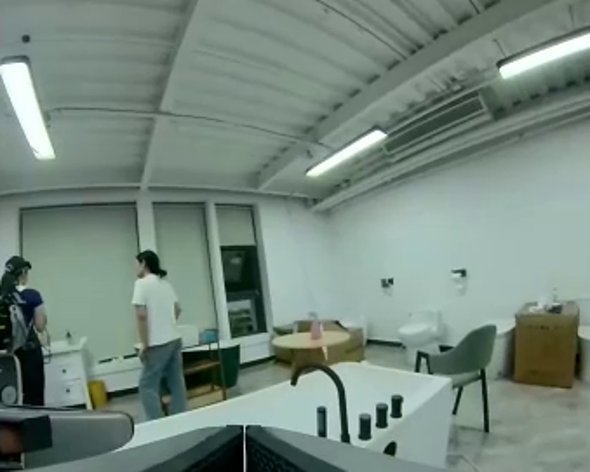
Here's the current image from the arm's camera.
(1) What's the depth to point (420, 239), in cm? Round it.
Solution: I'd say 358 cm.
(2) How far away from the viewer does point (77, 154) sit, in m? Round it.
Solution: It's 2.32 m away.
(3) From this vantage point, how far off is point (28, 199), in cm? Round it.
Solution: Roughly 231 cm.
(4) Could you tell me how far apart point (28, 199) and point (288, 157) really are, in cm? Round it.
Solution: Roughly 326 cm.
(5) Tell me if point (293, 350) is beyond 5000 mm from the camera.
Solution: No.
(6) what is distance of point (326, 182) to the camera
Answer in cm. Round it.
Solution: Around 452 cm.
